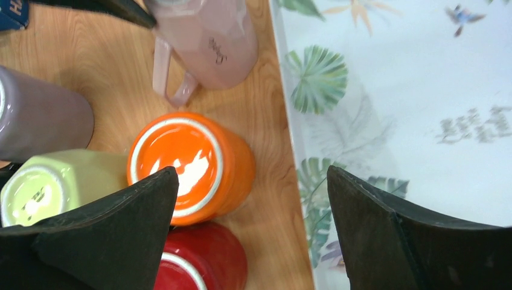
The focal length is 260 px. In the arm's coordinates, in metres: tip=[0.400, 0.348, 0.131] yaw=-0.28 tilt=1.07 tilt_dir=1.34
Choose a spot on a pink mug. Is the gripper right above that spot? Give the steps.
Pink mug: at (205, 29)
Spot straight below the gripper: (259, 182)
Gap right in the picture ≈ -0.030 m
Gap up in the picture ≈ 0.107 m
Picture right, in the arm's axes = (cos(yaw), sin(yaw)) = (cos(-0.28), sin(-0.28)) = (0.961, -0.276)
Picture up, in the arm's axes = (-sin(yaw), cos(yaw)) = (0.276, 0.961)
Move = gap right × picture right + gap up × picture up = -0.030 × (0.961, -0.276) + 0.107 × (0.276, 0.961) = (0.001, 0.111) m
Target = tip + move = (0.400, 0.348) + (0.001, 0.111) = (0.401, 0.459) m
Distance to move = √(0.001² + 0.111²) = 0.111 m
Lined up (within 0.02 m)? 0.111 ≥ 0.02, so no
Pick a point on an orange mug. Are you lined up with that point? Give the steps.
Orange mug: at (183, 141)
Spot straight below the gripper: (259, 182)
Gap right in the picture ≈ -0.047 m
Gap up in the picture ≈ 0.026 m
Picture right, in the arm's axes = (cos(yaw), sin(yaw)) = (cos(-0.28), sin(-0.28)) = (0.961, -0.276)
Picture up, in the arm's axes = (-sin(yaw), cos(yaw)) = (0.276, 0.961)
Move = gap right × picture right + gap up × picture up = -0.047 × (0.961, -0.276) + 0.026 × (0.276, 0.961) = (-0.038, 0.038) m
Target = tip + move = (0.400, 0.348) + (-0.038, 0.038) = (0.362, 0.386) m
Distance to move = √((-0.038)² + 0.038²) = 0.054 m
Lined up (within 0.02 m)? 0.054 ≥ 0.02, so no
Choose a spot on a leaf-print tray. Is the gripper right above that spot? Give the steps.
Leaf-print tray: at (397, 66)
Spot straight below the gripper: (259, 182)
Gap right in the picture ≈ 0.136 m
Gap up in the picture ≈ 0.108 m
Picture right, in the arm's axes = (cos(yaw), sin(yaw)) = (cos(-0.28), sin(-0.28)) = (0.961, -0.276)
Picture up, in the arm's axes = (-sin(yaw), cos(yaw)) = (0.276, 0.961)
Move = gap right × picture right + gap up × picture up = 0.136 × (0.961, -0.276) + 0.108 × (0.276, 0.961) = (0.161, 0.066) m
Target = tip + move = (0.400, 0.348) + (0.161, 0.066) = (0.561, 0.414) m
Distance to move = √(0.161² + 0.066²) = 0.174 m
Lined up (within 0.02 m)? 0.174 ≥ 0.02, so no
